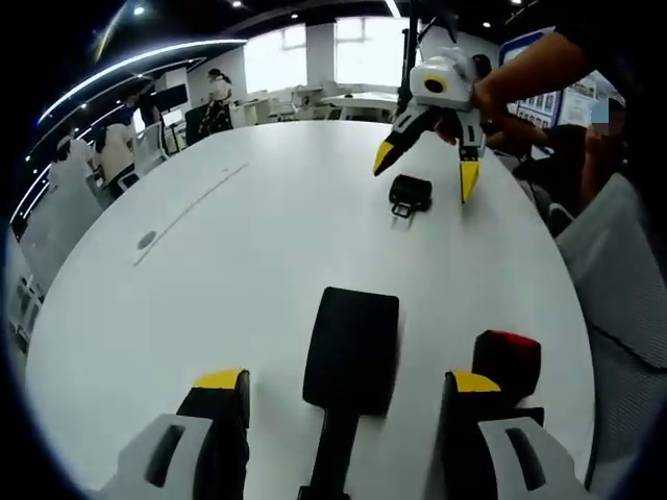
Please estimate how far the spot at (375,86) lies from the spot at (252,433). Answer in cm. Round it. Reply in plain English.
~492 centimeters
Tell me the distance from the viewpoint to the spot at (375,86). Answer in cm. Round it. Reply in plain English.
Somewhere near 328 centimeters.
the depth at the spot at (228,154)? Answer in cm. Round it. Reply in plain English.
The depth is 44 centimeters.
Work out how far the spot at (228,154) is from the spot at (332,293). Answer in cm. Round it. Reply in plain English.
It comes to 51 centimeters.
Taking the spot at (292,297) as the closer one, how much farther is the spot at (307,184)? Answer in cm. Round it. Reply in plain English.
12 centimeters farther.
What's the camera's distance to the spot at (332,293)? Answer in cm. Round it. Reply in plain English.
Looks like 13 centimeters.
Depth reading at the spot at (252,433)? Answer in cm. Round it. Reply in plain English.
Approximately 10 centimeters.
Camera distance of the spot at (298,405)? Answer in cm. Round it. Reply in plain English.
I'd say 12 centimeters.
